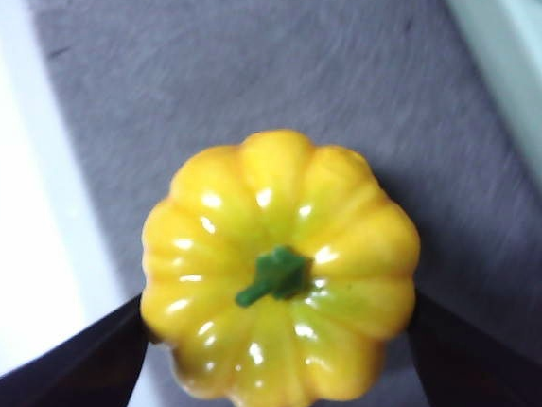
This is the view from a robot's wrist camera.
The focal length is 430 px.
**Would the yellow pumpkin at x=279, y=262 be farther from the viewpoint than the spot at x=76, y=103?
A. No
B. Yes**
A. No

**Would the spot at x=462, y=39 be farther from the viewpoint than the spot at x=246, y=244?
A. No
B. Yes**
B. Yes

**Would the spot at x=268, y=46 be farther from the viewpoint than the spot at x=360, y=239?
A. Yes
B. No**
A. Yes

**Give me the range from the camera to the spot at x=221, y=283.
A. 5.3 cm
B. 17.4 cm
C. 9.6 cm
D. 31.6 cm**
C. 9.6 cm

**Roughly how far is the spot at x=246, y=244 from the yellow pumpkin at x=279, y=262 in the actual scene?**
0.9 cm

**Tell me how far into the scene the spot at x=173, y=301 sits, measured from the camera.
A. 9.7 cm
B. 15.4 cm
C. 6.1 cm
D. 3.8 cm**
A. 9.7 cm

